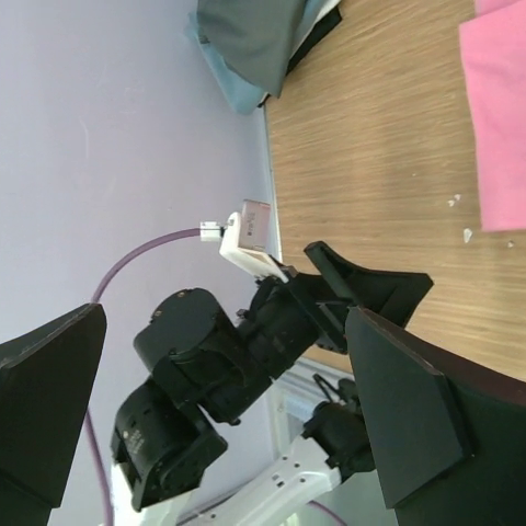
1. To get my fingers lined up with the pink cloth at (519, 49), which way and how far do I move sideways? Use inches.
10.7 in to the right.
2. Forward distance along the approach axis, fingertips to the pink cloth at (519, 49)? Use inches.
12.9 in.
